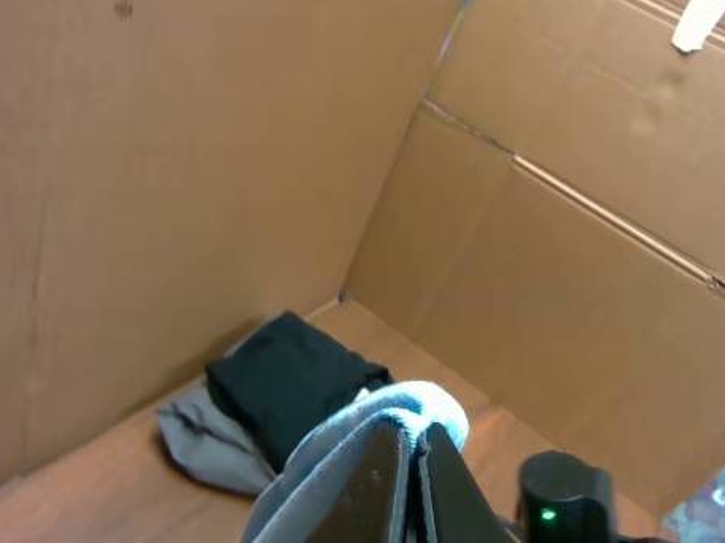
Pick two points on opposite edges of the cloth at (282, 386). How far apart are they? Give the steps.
Physical span ≈ 17.7 cm
Edges: (240, 421), (336, 343)
Apparent span = √((336 - 240)² + (421 - 343)²) = 124 px
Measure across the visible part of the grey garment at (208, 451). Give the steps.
Physical span ≈ 9.3 cm
Edges: (185, 473), (239, 424)
Apparent span = √((239 - 185)² + (473 - 424)²) = 73 px
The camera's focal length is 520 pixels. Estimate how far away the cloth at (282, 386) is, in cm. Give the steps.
Depth = focal length × physical span / apparent span = 520 × 17.7 / 124 = 74.2 cm
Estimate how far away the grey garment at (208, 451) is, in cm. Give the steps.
Depth = focal length × physical span / apparent span = 520 × 9.3 / 73 = 66.2 cm
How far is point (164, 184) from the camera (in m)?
0.551
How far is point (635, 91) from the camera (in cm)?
78.9
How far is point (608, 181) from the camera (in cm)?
84.2
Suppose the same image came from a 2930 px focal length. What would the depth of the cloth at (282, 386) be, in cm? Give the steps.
Depth = focal length × physical span / apparent span = 2930 × 17.7 / 124 = 418.2 cm
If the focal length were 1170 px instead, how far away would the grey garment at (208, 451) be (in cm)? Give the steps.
Depth = focal length × physical span / apparent span = 1170 × 9.3 / 73 = 149.1 cm
